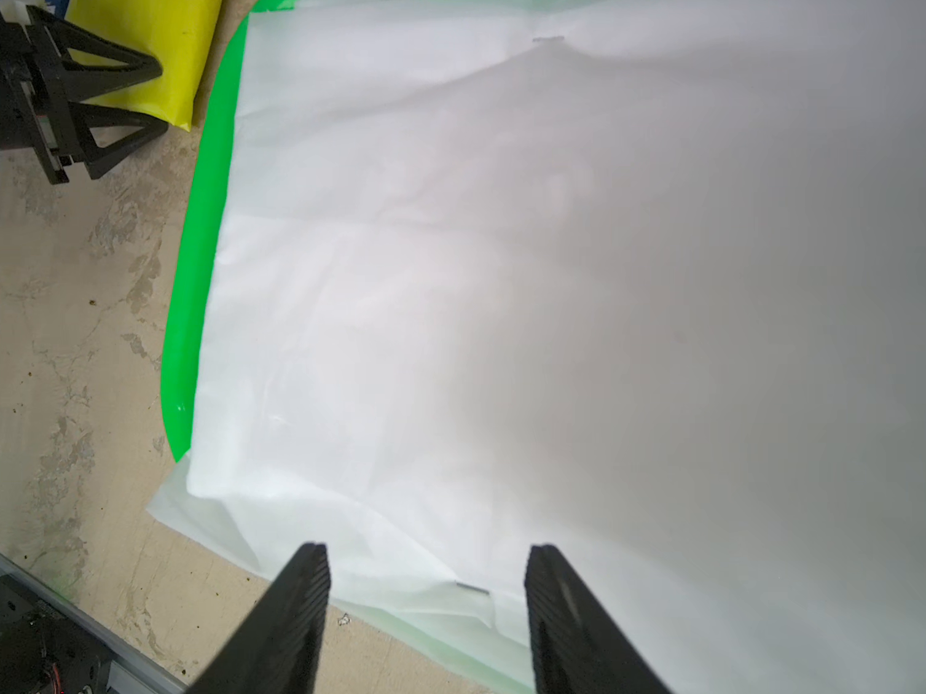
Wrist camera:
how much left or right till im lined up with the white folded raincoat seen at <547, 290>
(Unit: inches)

1.5 in to the right.

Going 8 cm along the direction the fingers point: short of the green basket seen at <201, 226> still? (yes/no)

Yes.

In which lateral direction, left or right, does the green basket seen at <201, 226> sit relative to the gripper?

Left.

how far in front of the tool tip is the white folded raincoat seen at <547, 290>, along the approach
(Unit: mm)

65 mm.

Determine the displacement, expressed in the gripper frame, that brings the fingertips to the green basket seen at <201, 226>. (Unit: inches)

4.8 in to the left / 1.5 in up / 6.1 in forward.

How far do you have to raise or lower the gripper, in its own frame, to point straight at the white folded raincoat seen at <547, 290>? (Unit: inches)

1.6 in up.

